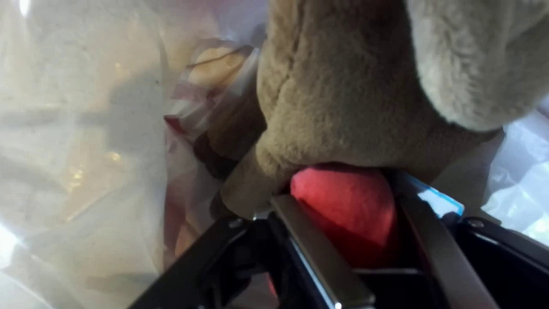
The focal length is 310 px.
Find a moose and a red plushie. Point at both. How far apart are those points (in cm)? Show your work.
Moose: pixel (351, 90), depth ~ 9.2 cm
Red plushie: pixel (351, 210), depth ~ 10.9 cm
Gap across the image ~ 3.8 cm
Depth gap = 10.9 - 9.2 = 1.7 cm
Distance = sqrt(gap across the image**2 + depth gap**2) = sqrt(3.8**2 + 1.7**2) = 4.2 cm
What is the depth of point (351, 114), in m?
0.096
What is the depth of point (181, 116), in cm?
17.7
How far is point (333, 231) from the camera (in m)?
0.109
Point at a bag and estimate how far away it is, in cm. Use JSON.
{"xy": [85, 128], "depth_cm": 13.2}
